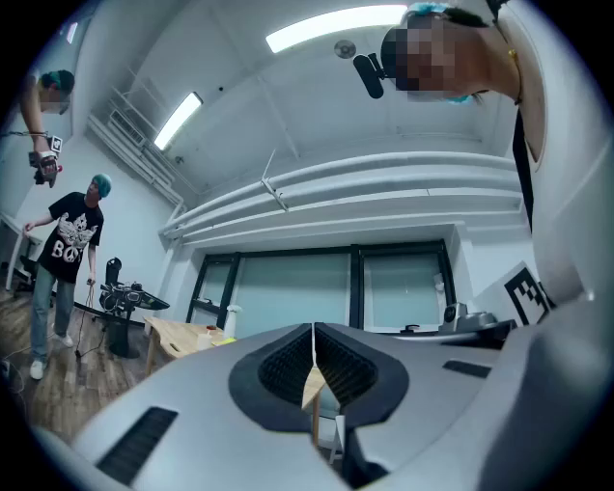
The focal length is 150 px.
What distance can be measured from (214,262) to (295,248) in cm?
161.0

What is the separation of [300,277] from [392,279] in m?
0.94

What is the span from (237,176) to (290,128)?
1413 millimetres

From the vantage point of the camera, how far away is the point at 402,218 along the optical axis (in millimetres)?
1109

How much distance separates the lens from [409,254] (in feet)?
4.00

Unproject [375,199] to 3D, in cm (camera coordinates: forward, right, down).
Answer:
(114.6, 58.0, -39.9)

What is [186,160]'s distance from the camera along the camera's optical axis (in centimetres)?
215.9

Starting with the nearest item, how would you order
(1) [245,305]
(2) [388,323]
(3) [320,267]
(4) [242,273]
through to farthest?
(2) [388,323] → (3) [320,267] → (1) [245,305] → (4) [242,273]

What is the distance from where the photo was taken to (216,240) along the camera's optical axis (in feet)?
6.62

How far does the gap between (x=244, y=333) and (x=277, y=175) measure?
2148 mm

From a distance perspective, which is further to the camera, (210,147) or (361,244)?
(210,147)

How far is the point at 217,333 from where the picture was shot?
1.09 meters

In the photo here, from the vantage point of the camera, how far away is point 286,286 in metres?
1.60

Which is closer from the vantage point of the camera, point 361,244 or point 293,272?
point 361,244

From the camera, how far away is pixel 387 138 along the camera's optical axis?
4.971ft

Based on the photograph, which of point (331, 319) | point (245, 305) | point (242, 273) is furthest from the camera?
point (242, 273)

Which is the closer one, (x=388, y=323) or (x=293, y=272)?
(x=388, y=323)

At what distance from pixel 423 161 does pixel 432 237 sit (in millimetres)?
741

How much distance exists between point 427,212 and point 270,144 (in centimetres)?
220.6

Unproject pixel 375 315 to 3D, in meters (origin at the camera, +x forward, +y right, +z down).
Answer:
(1.141, 0.601, 0.626)

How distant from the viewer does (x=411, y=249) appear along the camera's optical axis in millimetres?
1191

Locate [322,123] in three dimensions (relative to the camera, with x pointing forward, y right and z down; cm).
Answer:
(156.1, 19.7, -157.8)

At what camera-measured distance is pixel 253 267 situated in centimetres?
192.5
